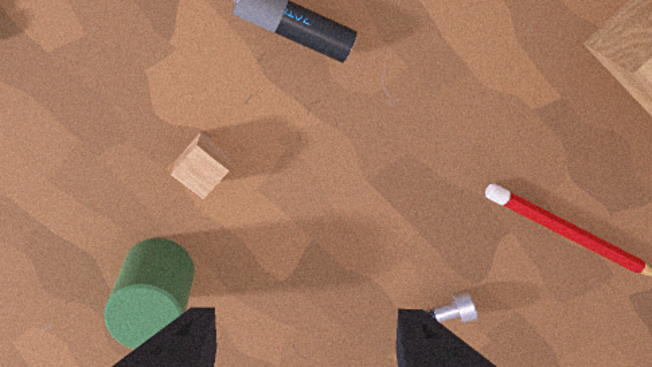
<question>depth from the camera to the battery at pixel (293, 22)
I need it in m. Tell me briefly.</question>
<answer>The camera is 0.304 meters from the battery at pixel (293, 22).</answer>
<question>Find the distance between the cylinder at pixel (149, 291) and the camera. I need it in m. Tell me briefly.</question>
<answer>Its depth is about 0.314 meters.</answer>
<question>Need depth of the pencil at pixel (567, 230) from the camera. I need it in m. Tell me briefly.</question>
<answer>Close to 0.355 meters.</answer>
